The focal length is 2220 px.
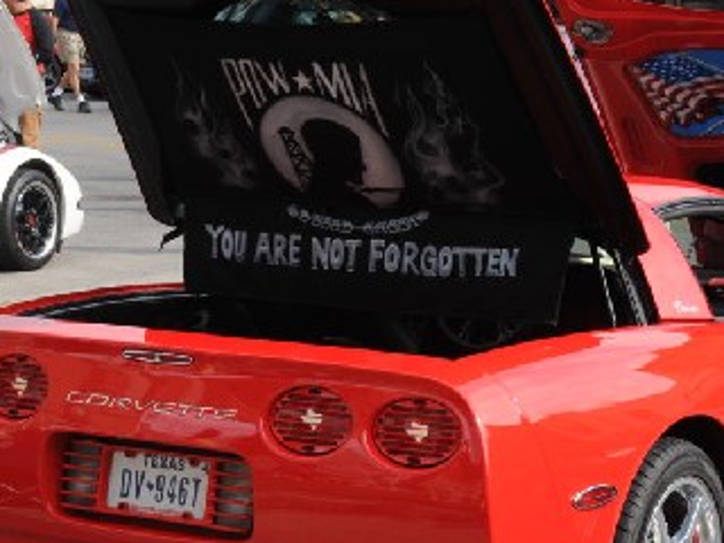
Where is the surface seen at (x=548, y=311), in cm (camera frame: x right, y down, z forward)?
(48, 10, 574)

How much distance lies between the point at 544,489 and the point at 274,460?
612 millimetres

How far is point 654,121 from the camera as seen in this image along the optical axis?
7960 mm

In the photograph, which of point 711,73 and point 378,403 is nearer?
point 378,403

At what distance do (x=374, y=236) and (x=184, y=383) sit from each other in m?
0.96

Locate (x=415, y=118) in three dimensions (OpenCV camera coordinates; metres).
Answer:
(0.14, -0.39, 5.68)

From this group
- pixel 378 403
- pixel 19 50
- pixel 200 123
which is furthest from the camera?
pixel 19 50

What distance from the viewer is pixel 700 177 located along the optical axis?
8.17 metres

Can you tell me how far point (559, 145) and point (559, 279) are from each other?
16.0 inches

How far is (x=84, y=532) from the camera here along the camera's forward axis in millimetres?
5305

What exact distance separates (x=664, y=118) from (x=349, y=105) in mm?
2473

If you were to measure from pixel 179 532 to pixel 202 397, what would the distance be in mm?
322

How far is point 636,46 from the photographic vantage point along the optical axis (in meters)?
7.78

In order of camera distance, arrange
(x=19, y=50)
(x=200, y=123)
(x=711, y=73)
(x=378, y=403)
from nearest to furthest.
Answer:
(x=378, y=403) < (x=200, y=123) < (x=711, y=73) < (x=19, y=50)

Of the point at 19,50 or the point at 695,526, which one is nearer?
the point at 695,526

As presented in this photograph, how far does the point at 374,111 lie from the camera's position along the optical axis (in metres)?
5.73

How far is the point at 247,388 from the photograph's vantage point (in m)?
5.12

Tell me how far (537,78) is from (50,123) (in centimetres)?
2178

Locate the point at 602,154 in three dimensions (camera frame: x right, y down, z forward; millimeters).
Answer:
(592, -287, 5436)

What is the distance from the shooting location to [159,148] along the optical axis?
634cm

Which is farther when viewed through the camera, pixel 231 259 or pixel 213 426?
pixel 231 259

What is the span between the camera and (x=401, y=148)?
5.77 m

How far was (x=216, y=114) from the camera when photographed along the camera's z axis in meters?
6.12
